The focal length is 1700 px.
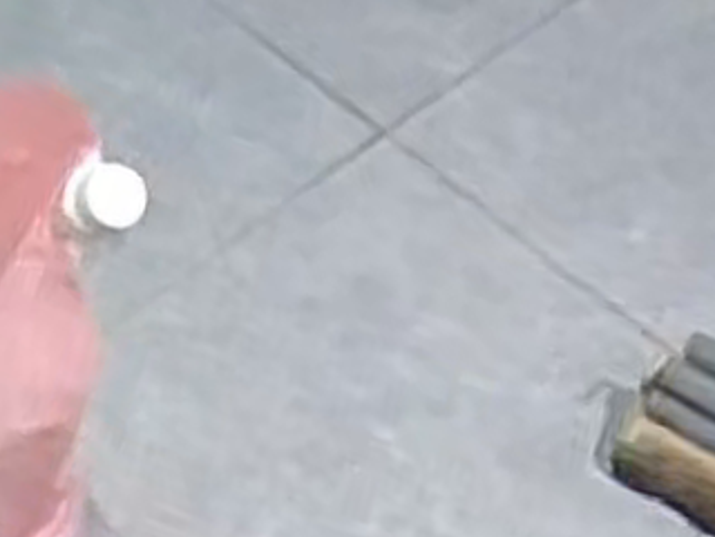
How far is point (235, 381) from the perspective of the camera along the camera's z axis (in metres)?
0.93

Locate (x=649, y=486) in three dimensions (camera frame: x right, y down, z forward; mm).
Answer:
(151, 113, 894)

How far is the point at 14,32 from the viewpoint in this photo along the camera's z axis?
1118mm

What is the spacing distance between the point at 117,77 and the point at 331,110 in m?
0.14

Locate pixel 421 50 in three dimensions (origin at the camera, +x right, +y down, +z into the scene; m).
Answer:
(0.041, -0.140, 1.115)

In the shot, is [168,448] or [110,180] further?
[168,448]

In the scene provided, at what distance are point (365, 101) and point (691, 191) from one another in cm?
20.7

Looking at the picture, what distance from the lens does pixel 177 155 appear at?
1.04 metres

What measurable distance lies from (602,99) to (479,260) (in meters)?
0.16

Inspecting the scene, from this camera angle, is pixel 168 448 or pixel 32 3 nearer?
pixel 168 448

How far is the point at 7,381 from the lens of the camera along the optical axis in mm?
636

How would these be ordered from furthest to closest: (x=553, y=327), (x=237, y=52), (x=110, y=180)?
(x=237, y=52), (x=553, y=327), (x=110, y=180)

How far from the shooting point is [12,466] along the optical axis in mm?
646

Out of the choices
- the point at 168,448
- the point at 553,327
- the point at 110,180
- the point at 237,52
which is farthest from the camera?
the point at 237,52

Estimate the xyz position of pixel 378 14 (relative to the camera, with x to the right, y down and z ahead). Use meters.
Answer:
(0.013, -0.167, 1.141)

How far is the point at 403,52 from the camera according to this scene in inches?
43.65

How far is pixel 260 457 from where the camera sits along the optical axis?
0.90m

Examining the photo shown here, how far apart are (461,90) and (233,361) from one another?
0.26m

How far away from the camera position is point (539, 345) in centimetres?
97.0

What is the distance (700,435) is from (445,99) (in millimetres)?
315

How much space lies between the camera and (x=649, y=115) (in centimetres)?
109.0

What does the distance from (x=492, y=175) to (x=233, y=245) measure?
0.554 ft
